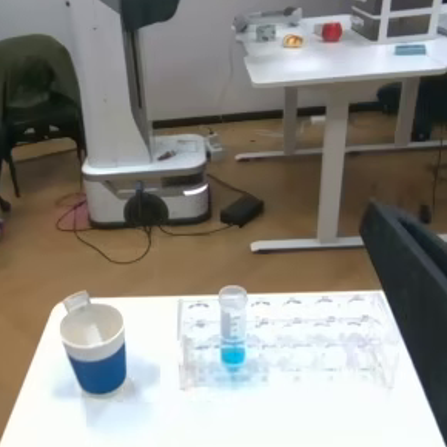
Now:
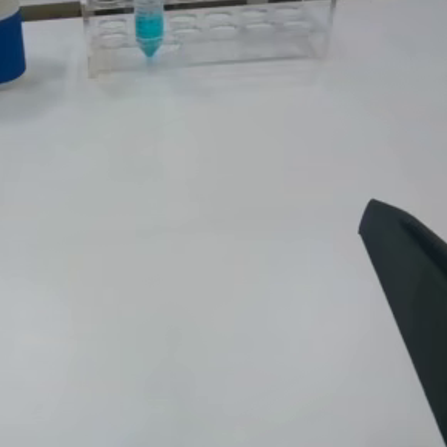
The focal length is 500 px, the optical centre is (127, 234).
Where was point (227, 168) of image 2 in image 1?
out of view
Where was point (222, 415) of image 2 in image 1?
out of view
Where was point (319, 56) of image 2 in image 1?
[385, 379]
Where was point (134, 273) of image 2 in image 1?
out of view
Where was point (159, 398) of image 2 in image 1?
out of view
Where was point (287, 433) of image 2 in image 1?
out of view
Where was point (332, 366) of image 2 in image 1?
out of view
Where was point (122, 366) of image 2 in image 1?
out of view
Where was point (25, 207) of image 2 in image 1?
out of view
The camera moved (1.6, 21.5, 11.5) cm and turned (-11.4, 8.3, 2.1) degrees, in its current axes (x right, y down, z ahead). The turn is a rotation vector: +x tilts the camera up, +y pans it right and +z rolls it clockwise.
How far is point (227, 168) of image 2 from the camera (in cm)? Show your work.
Match in image 1: out of view, so can't triangulate
Estimated depth ≈ 37.3 cm
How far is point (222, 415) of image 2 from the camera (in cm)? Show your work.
Match in image 1: out of view, so can't triangulate
Estimated depth ≈ 23.4 cm
